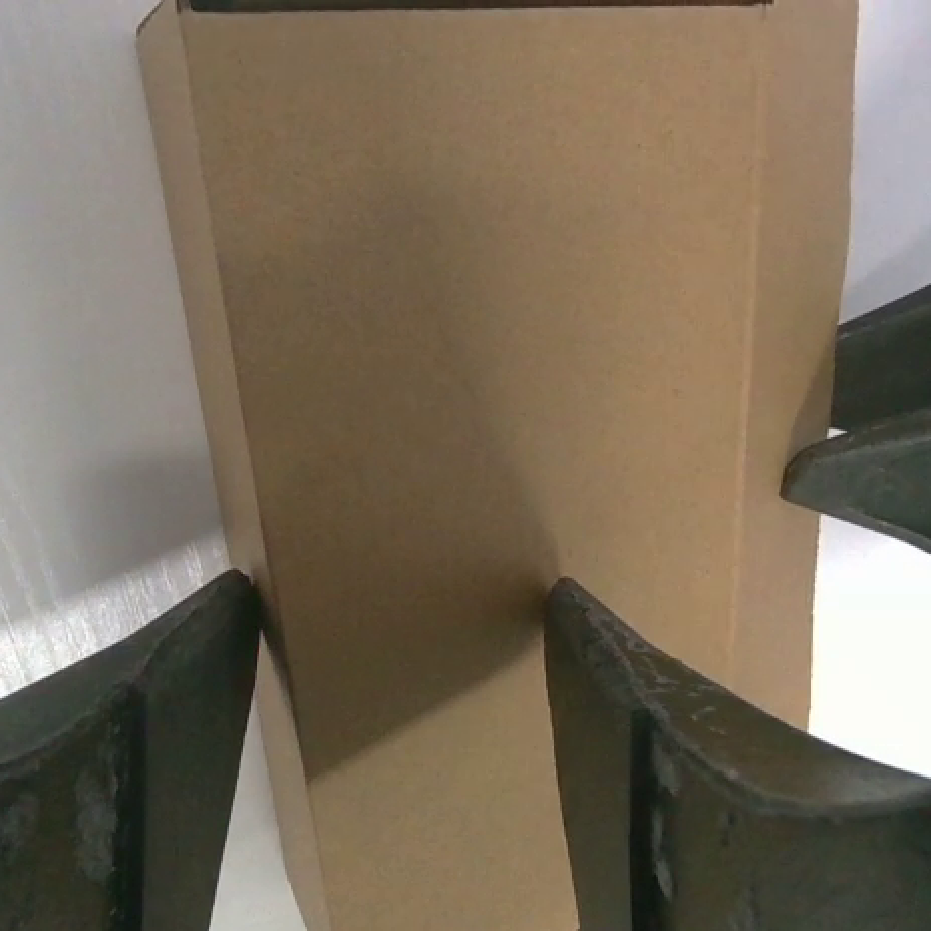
In this image, the depth of the cardboard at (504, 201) is roughly 0.120 meters.
The lateral shift required before the jaws line up with the cardboard is 0.016 meters to the right.
